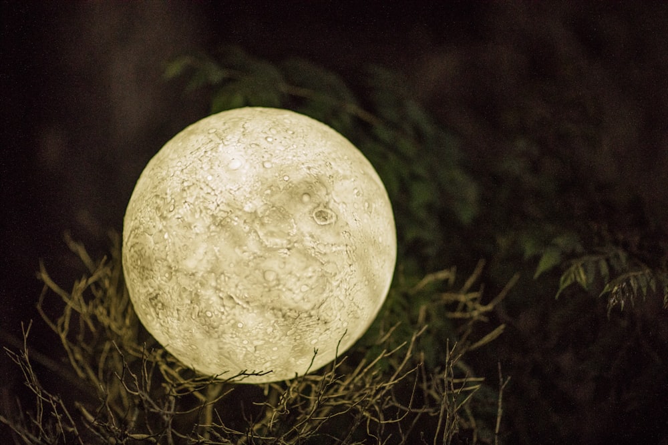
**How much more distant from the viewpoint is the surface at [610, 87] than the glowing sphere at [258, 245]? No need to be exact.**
0.21 m.

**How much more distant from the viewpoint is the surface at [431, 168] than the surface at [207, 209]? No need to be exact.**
0.25 m.

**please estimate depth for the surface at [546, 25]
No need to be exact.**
0.74 m.

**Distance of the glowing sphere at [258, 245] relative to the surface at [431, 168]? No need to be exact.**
0.30 m.

